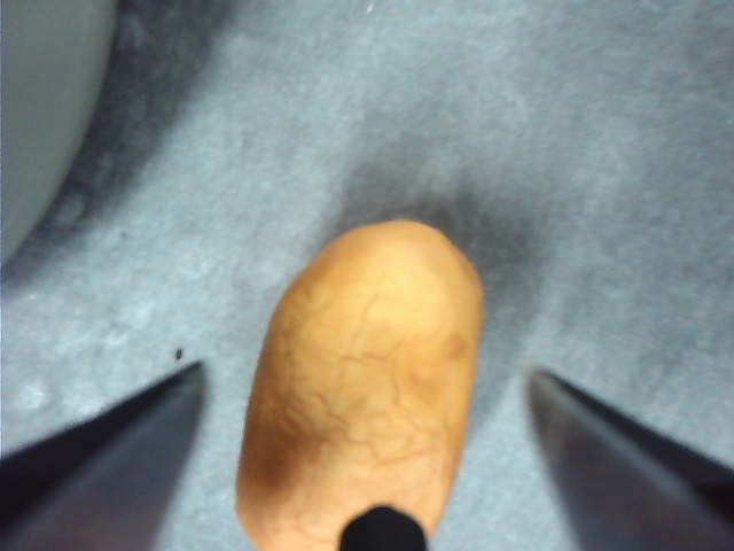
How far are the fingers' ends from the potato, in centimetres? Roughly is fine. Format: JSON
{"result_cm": 2}
